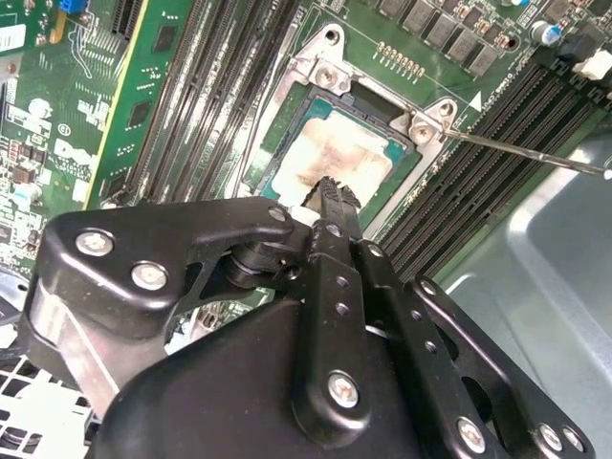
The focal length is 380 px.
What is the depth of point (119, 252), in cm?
6.9
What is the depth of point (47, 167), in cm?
17.3
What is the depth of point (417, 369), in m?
0.08
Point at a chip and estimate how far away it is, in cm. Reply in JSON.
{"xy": [141, 109], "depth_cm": 14.0}
